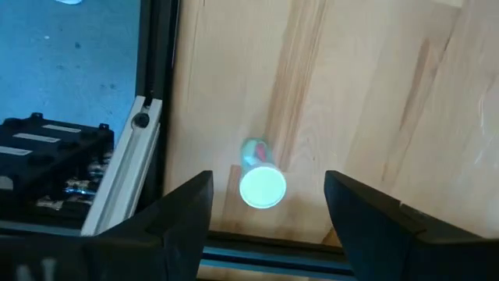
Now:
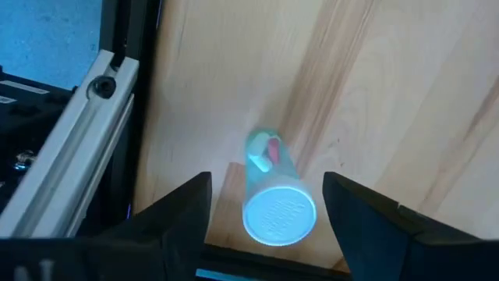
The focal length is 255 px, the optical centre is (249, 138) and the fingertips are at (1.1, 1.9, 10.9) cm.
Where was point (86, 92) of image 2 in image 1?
[130, 125]
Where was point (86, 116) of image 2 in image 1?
[132, 141]
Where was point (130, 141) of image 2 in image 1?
[158, 157]
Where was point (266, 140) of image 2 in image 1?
[254, 145]
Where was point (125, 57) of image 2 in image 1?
[153, 98]
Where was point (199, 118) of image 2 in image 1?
[206, 135]
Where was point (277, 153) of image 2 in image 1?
[263, 153]
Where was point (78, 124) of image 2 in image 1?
[127, 148]
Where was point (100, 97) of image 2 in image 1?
[139, 127]
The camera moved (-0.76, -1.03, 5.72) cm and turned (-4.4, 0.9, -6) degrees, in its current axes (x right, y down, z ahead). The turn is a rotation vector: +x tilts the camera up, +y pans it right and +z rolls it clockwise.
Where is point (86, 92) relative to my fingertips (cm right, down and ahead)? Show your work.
In image 1: (130, 125)
Lens distortion: small
Without the rotation = (130, 125) rotated by (4.4, -0.9, 6) degrees = (127, 92)
Shift in x = 127 - 86 = 41 px
Pixels from centre = 127 - 249 = -122 px
Depth = (focal length * move right - pixels from centre * move ahead) / shift = (255 * (-0.76) - (-122) * 5.72) / 41 = (-193.8 - (-697.84)) / 41 = 504.04 / 41 = 12.3 cm
Right of the camera = (x - centre x) * depth / focal length = (86 - 249) * 12.3 / 255 = -7.9 cm
Down from the camera = (y - centre y) * depth / focal length = (92 - 138) * 12.3 / 255 = -2.2 cm
Offset = (right, down, depth) - fingertips = (-7.9, -2.2, 12.3) - (1.1, 1.9, 10.9) = (-9.0, -4.1, 1.4) cm
Between the fingers? no
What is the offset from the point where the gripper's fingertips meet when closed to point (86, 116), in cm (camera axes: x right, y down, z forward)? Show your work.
In image 1: (132, 141)
Lens distortion: small
Without the rotation = (132, 141) rotated by (4.4, -0.9, 6) degrees = (128, 109)
Shift in x = 128 - 86 = 42 px
Pixels from centre = 128 - 249 = -121 px
Depth = (focal length * move right - pixels from centre * move ahead) / shift = (255 * (-0.76) - (-121) * 5.72) / 42 = (-193.8 - (-692.12)) / 42 = 498.32 / 42 = 11.9 cm
Right of the camera = (x - centre x) * depth / focal length = (86 - 249) * 11.9 / 255 = -7.6 cm
Down from the camera = (y - centre y) * depth / focal length = (116 - 138) * 11.9 / 255 = -1.0 cm
Offset = (right, down, depth) - fingertips = (-7.6, -1.0, 11.9) - (1.1, 1.9, 10.9) = (-8.7, -2.9, 1.0) cm
Between the fingers? no
